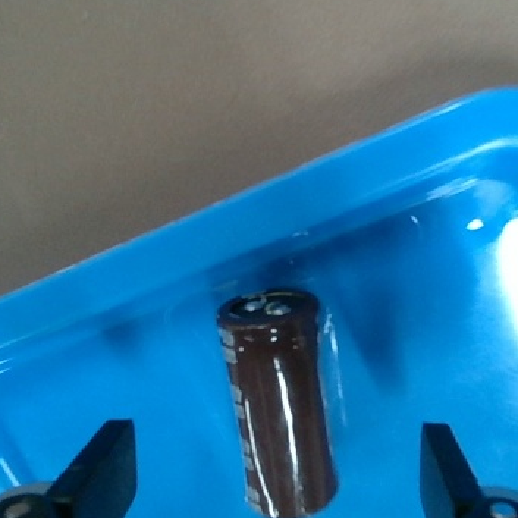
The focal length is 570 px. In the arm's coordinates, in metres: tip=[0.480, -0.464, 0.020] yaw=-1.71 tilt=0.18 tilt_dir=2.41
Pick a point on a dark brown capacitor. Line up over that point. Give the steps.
Dark brown capacitor: at (279, 401)
Going straight down, the gripper lands at: (277, 460)
Error right in the image: about 0.003 m
Error up in the image: about 0.023 m
Image right, in the arm's axes = (cos(yaw), sin(yaw)) = (cos(-1.71), sin(-1.71)) = (-0.139, -0.990)
Image up, in the arm's axes = (-sin(yaw), cos(yaw)) = (0.990, -0.139)
Move = error right * image right + error up * image up = 0.003 * (-0.139, -0.990) + 0.023 * (0.990, -0.139) = (0.022, -0.006) m
Target = tip + move = (0.480, -0.464) + (0.022, -0.006) = (0.502, -0.470) m
Distance to move = sqrt(0.022^2 + (-0.006)^2) = 0.023 m
Lined up before moving (within 0.02 m)? 0.023 >= 0.02, so no
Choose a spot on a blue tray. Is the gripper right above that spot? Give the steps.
Blue tray: at (505, 121)
Going straight down, the gripper lands at: (277, 460)
Error right in the image: about 0.055 m
Error up in the image: about 0.095 m
Image right, in the arm's axes = (cos(yaw), sin(yaw)) = (cos(-1.71), sin(-1.71)) = (-0.139, -0.990)
Image up, in the arm's axes = (-sin(yaw), cos(yaw)) = (0.990, -0.139)
Move = error right * image right + error up * image up = 0.055 * (-0.139, -0.990) + 0.095 * (0.990, -0.139) = (0.086, -0.068) m
Target = tip + move = (0.480, -0.464) + (0.086, -0.068) = (0.566, -0.532) m
Distance to move = sqrt(0.086^2 + (-0.068)^2) = 0.110 m
Lined up (within 0.02 m)? 0.110 >= 0.02, so no
